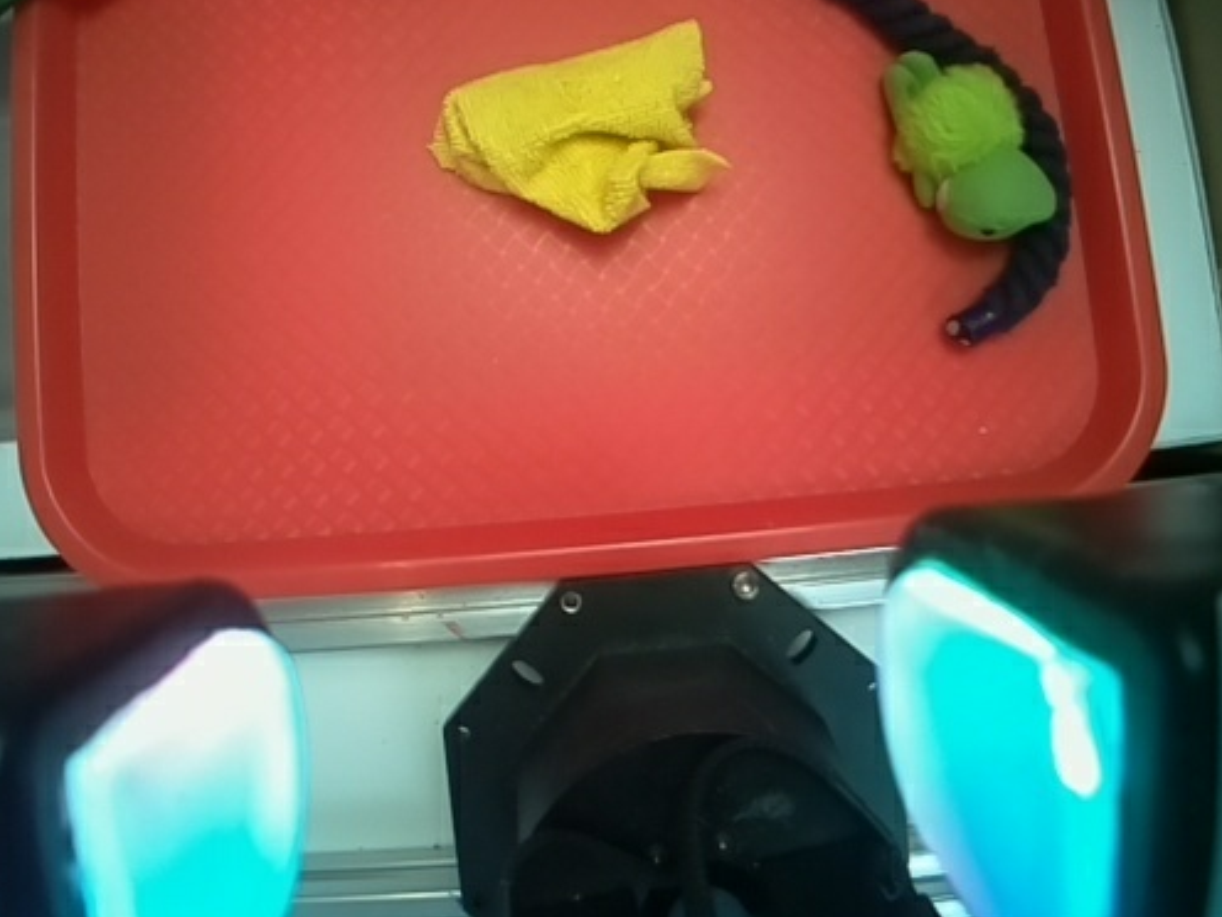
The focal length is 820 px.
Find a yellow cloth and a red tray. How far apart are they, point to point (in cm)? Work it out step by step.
Yellow cloth: at (577, 124), depth ≈ 28.3 cm
Red tray: at (218, 481), depth ≈ 28.9 cm
Gap across the image ≈ 18.1 cm
Depth gap = 28.9 - 28.3 = 0.6 cm
Distance = sqrt(gap across the image^2 + depth gap^2) = sqrt(18.1^2 + 0.6^2) = 18.1 cm
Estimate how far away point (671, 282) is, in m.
0.300
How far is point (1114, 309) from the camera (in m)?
0.291
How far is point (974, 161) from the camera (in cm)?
28.5
